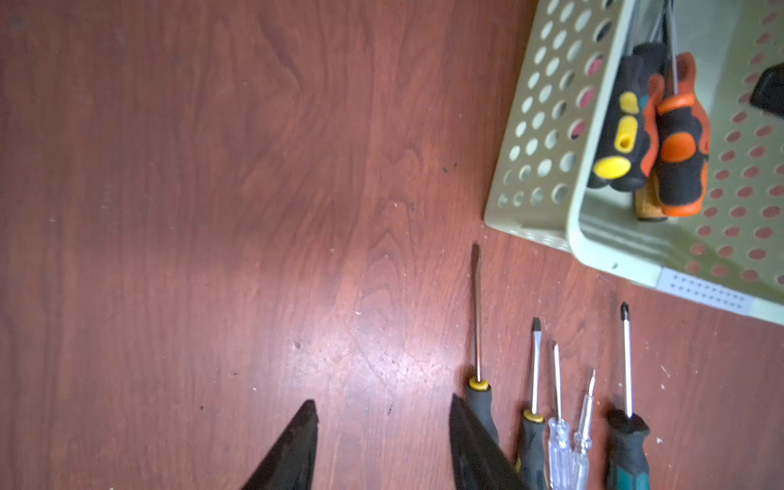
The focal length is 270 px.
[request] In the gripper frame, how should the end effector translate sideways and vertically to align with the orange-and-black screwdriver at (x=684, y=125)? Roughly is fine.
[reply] 0.21 meters to the right and 0.07 meters up
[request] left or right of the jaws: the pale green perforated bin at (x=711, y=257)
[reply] right
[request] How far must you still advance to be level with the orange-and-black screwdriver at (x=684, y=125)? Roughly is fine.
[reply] approximately 0.15 meters
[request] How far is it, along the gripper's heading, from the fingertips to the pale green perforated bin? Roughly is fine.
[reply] approximately 0.13 meters
